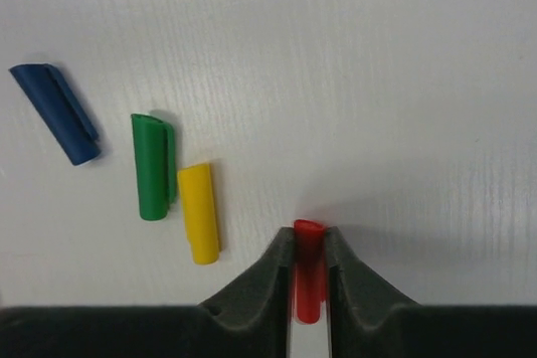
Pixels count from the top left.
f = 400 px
A curtain is raised over the photo from its bottom edge. Which of the red cap located at 307,279 or the blue cap located at 54,113 gets covered first? Answer in JSON.
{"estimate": "the red cap"}
Someone behind the camera is looking at the yellow cap located at 198,213. Which way should they turn their head to see the blue cap located at 54,113, left or right? Answer in JSON.
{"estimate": "left"}
If you extend the line from the blue cap located at 54,113 through the yellow cap located at 198,213 beyond the yellow cap located at 198,213, does it keep heading right or left horizontally? Answer in JSON.
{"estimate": "right"}
With a dark bar growing down from the image's top, would the yellow cap located at 198,213 stay uncovered longer than the red cap located at 307,279? Answer in JSON.
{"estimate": "no"}
If this photo were flipped top-to-bottom, would the green cap located at 152,180 be to the left or right of the red cap located at 307,279? Answer in JSON.
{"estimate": "left"}
